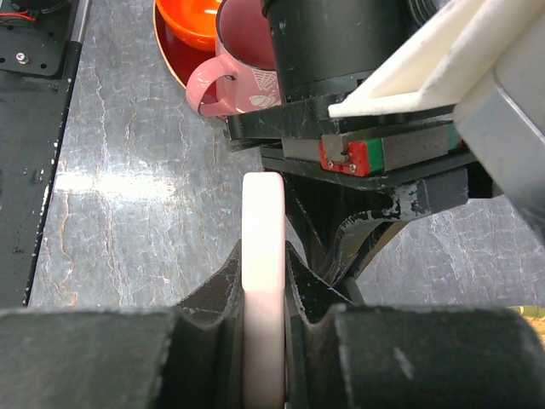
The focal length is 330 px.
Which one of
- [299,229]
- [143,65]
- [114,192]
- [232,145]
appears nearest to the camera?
[232,145]

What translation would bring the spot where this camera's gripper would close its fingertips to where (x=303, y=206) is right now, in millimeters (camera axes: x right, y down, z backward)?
(17, -20, -10)

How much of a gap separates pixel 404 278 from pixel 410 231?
5.5 centimetres

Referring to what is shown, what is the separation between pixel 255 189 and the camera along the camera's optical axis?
0.310 feet

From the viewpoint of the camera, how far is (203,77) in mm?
267

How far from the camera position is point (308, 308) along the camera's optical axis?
8.0 centimetres

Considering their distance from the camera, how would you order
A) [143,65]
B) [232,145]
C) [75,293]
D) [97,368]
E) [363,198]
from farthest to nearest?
1. [143,65]
2. [75,293]
3. [232,145]
4. [363,198]
5. [97,368]

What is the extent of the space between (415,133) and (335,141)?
18 millimetres

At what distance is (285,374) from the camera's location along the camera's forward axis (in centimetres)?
8.8

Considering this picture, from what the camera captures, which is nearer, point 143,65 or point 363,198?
point 363,198

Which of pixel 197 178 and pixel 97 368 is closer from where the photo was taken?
pixel 97 368

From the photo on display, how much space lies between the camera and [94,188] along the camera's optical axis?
0.34 meters

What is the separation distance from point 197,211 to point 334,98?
295 millimetres

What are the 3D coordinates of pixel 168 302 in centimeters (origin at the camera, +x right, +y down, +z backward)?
(-10.3, 9.7, -33.2)

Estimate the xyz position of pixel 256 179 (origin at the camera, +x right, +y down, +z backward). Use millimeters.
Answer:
(-4, -8, -97)

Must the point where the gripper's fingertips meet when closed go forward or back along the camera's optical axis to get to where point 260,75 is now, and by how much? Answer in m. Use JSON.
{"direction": "forward", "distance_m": 0.125}

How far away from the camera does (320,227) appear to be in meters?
0.16

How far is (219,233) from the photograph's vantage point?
35.5 cm

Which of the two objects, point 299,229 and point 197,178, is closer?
point 299,229

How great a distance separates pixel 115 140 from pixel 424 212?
0.35m

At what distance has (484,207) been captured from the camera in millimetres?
415

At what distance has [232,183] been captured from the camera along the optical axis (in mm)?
369

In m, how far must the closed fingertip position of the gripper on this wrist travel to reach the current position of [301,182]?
0.04

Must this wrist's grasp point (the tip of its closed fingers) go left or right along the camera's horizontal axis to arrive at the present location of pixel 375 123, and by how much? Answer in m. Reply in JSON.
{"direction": "right", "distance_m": 0.026}

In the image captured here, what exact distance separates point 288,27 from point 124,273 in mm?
302

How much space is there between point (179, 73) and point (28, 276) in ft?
0.83

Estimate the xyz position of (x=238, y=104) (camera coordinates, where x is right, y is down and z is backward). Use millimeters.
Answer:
(-32, -99, -327)
